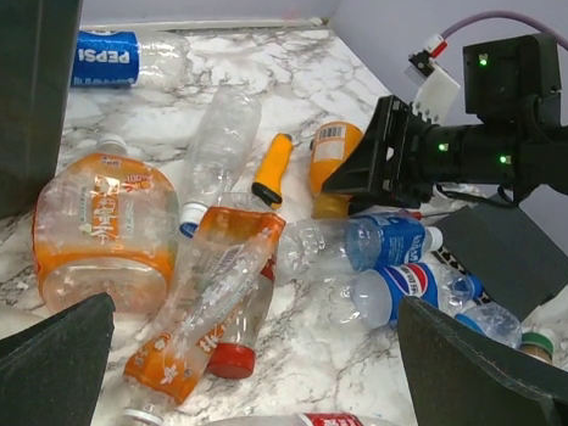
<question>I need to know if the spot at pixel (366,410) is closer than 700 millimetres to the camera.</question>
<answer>Yep</answer>
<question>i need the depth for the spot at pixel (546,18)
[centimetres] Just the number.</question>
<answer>66.9</answer>
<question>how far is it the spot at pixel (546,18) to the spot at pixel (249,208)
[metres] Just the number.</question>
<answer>0.498</answer>
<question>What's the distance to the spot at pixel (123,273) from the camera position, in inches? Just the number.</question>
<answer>14.3</answer>
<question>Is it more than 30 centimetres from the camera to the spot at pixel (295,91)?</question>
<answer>Yep</answer>
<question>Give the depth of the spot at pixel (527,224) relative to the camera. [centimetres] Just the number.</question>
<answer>69.6</answer>
